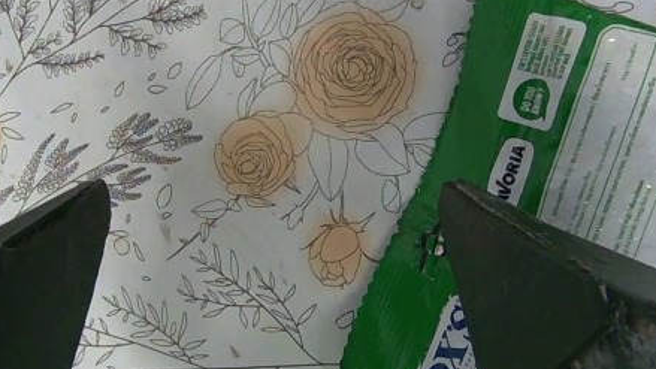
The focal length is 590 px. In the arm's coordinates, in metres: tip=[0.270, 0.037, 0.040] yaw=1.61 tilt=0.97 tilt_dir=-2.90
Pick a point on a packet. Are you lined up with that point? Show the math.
Packet: pixel (595, 120)
Going straight down, the gripper lands at: (307, 189)
Offset right in the picture ≈ 0.077 m
Offset up in the picture ≈ 0.019 m
Picture right, in the arm's axes = (cos(yaw), sin(yaw)) = (cos(1.61), sin(1.61)) = (-0.039, 0.999)
Picture up, in the arm's axes = (-sin(yaw), cos(yaw)) = (-0.999, -0.039)
Move = offset right × picture right + offset up × picture up = 0.077 × (-0.039, 0.999) + 0.019 × (-0.999, -0.039) = (-0.022, 0.076) m
Target = tip + move = (0.270, 0.037) + (-0.022, 0.076) = (0.248, 0.113) m
Length of the move = √((-0.022)² + 0.076²) = 0.079 m
Lined up (within 0.02 m)? 0.079 ≥ 0.02, so no
